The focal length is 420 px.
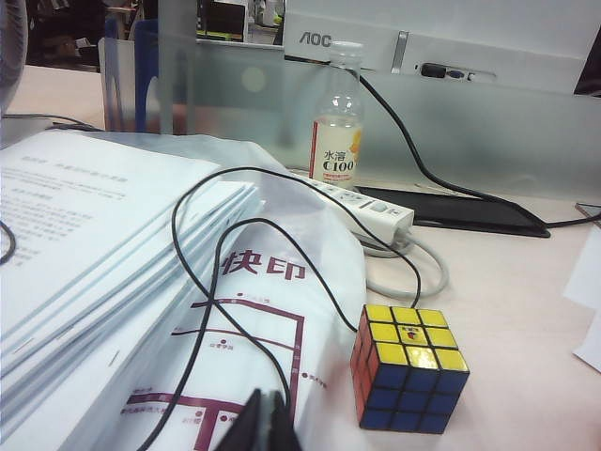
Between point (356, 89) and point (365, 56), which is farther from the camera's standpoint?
point (365, 56)

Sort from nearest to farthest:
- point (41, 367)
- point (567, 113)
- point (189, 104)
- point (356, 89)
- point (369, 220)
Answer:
1. point (41, 367)
2. point (369, 220)
3. point (356, 89)
4. point (189, 104)
5. point (567, 113)

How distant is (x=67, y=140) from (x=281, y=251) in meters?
0.252

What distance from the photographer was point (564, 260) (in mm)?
513

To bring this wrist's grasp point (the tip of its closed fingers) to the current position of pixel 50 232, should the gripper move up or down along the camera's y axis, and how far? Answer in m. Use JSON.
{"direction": "up", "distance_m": 0.034}

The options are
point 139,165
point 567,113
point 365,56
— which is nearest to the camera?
point 139,165

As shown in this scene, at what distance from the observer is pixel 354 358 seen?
30.8 centimetres

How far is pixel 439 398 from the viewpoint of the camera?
0.263m

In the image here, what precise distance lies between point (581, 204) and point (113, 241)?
692 millimetres

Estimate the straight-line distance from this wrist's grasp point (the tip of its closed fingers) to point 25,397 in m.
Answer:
0.159

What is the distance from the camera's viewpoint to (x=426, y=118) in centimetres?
63.9

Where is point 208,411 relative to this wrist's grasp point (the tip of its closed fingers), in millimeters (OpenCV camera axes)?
(-47, 65, 145)

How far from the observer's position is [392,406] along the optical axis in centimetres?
26.5

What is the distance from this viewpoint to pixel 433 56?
74.7cm

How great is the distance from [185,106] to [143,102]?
88 mm

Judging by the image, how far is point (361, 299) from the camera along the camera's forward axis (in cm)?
36.6

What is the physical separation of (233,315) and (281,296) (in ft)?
0.146

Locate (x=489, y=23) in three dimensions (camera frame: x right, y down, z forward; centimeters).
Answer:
(30.1, -33.7, 71.2)

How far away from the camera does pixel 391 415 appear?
0.269 metres

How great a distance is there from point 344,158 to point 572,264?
29.9cm

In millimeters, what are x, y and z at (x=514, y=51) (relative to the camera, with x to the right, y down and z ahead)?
(345, -295, 720)

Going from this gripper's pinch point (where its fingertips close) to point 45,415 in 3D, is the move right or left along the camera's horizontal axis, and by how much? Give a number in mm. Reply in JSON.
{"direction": "left", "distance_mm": 107}

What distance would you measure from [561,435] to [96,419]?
0.289 metres

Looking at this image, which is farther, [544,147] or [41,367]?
[544,147]

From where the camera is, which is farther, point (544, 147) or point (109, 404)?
point (544, 147)

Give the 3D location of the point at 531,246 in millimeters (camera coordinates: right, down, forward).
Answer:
(277, 25, 534)

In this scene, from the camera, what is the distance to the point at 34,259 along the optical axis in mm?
261
